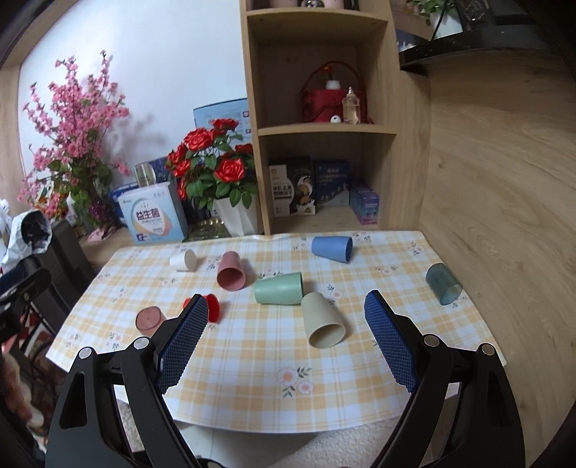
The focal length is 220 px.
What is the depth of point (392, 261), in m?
0.58
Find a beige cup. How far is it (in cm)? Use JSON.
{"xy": [324, 320], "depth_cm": 36.3}
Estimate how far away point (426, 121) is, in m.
0.51
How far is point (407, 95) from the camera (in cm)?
47.8
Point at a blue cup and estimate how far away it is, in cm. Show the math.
Position in the image: (337, 247)
Edge pixels: (330, 259), (333, 236)
Size in pixels = √((333 − 330)² + (259 − 236)²) = 23 px
Physical size ≈ 6.2 cm
Depth = focal length × physical size ÷ size in pixels = 220 × 6.2 ÷ 23 = 59.3 cm
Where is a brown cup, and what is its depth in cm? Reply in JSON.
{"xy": [151, 317], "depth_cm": 35.9}
